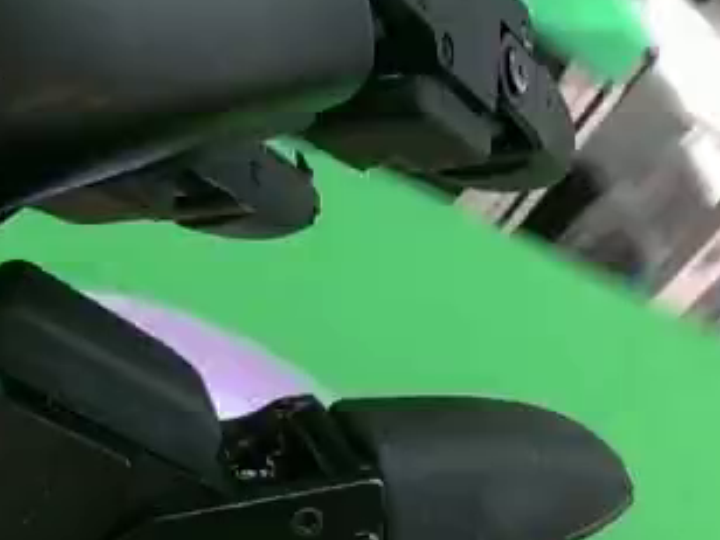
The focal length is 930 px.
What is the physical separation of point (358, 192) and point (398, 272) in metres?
0.072

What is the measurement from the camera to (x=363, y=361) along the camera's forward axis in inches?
15.63

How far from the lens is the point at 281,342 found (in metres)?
0.378

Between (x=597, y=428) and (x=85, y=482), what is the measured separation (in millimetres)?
401

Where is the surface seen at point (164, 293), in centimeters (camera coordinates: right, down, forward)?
(-7.6, 1.0, 36.3)

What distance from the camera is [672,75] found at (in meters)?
1.174

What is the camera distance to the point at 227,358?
12.35 inches

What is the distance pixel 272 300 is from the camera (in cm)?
39.8

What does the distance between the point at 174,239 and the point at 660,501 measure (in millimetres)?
260

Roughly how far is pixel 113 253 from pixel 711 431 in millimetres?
356

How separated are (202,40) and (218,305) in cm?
30.6

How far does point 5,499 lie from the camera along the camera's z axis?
0.281 feet

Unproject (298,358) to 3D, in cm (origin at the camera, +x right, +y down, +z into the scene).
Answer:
(-2.5, 3.7, 37.5)

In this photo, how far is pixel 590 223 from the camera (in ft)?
8.373

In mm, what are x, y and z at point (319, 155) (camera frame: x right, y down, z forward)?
(-23, -66, 544)

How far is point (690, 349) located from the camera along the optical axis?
0.605 m

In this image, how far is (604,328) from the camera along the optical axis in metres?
0.560
